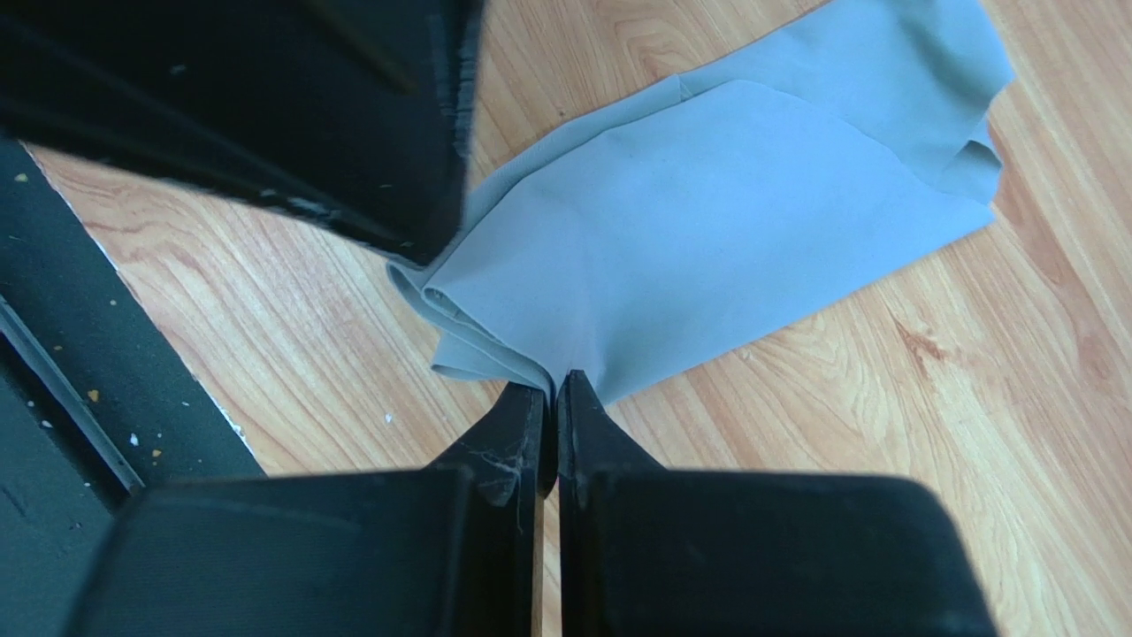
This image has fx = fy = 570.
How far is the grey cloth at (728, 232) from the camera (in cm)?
19.0
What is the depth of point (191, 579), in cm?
3.1
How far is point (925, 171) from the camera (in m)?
0.20
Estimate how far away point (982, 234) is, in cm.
20.7
